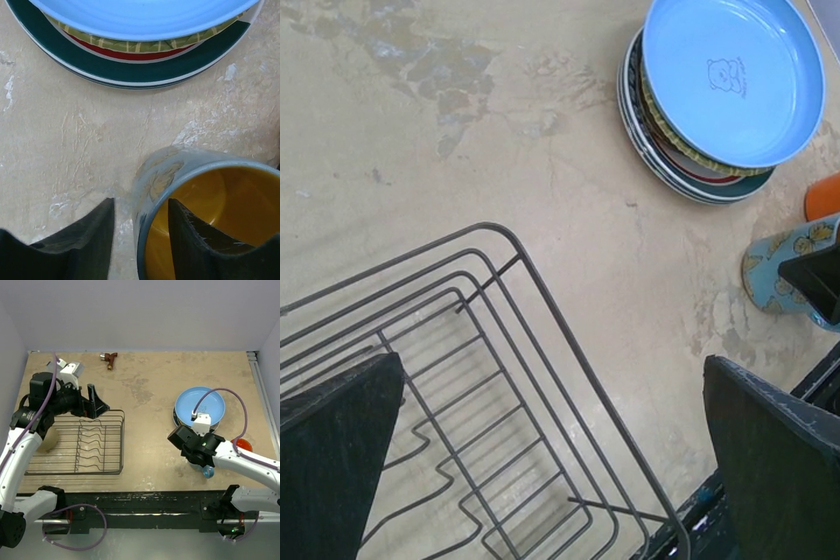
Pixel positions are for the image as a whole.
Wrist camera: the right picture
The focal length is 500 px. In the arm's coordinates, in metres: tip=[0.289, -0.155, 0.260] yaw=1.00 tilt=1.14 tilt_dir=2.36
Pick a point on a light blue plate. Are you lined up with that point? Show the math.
Light blue plate: pixel (734, 76)
Where the gripper would land if lowered vertically: (420, 393)
Error right in the image ≈ 0.263 m
Error up in the image ≈ 0.309 m
Image right, in the arm's axes = (cos(yaw), sin(yaw)) = (cos(1.00), sin(1.00)) = (0.540, 0.841)
Image up, in the arm's axes = (-sin(yaw), cos(yaw)) = (-0.841, 0.540)
Move = error right × image right + error up × image up = 0.263 × (0.540, 0.841) + 0.309 × (-0.841, 0.540) = (-0.118, 0.388) m
New position = tip + move = (0.289, -0.155) + (-0.118, 0.388) = (0.171, 0.233) m
Length of the move = √((-0.118)² + 0.388²) = 0.406 m
Lined up (within 0.02 m)? 0.406 ≥ 0.02, so no
